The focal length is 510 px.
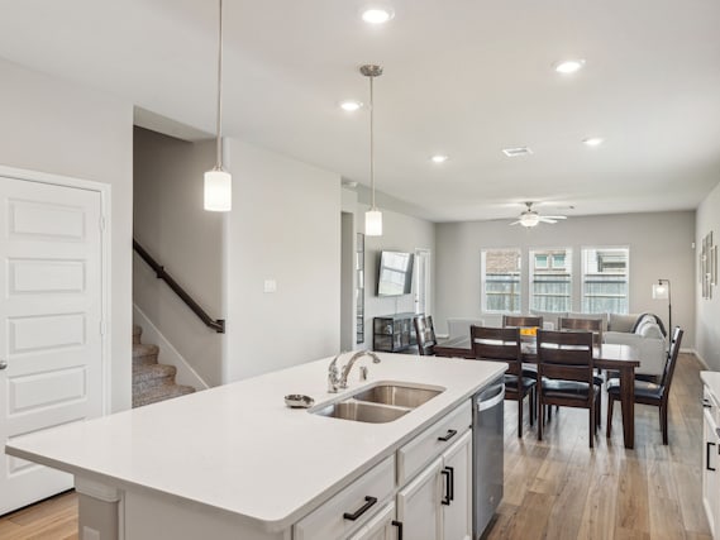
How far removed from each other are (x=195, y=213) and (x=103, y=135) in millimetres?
1261

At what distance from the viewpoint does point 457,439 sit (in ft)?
7.41

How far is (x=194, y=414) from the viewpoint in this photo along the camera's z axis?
195 cm

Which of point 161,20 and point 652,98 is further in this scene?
point 652,98

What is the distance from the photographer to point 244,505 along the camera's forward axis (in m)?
1.18

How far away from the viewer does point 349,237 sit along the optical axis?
7388 millimetres

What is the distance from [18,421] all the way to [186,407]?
1.70 metres

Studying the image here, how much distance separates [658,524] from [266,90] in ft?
11.8

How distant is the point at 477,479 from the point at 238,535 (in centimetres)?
159

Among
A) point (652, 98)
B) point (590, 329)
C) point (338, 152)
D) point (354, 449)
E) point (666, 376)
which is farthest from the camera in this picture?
point (590, 329)

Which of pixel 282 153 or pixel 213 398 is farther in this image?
pixel 282 153

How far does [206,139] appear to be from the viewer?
184 inches

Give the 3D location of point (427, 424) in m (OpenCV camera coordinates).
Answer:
(0.25, 0.57, 1.88)

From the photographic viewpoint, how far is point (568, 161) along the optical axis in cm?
538

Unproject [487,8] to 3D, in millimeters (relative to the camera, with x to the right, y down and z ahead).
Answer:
(594, -1218, 2350)

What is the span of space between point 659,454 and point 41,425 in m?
4.44

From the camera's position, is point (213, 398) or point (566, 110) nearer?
point (213, 398)

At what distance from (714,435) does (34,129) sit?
4.12m

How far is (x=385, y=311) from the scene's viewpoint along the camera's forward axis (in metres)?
9.36

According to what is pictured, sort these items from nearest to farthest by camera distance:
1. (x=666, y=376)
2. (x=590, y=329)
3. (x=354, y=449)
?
(x=354, y=449) < (x=666, y=376) < (x=590, y=329)

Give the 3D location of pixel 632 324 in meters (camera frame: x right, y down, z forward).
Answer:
(4.67, 0.93, 8.65)

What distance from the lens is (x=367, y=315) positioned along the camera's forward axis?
8749 mm

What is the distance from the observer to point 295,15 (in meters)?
2.44
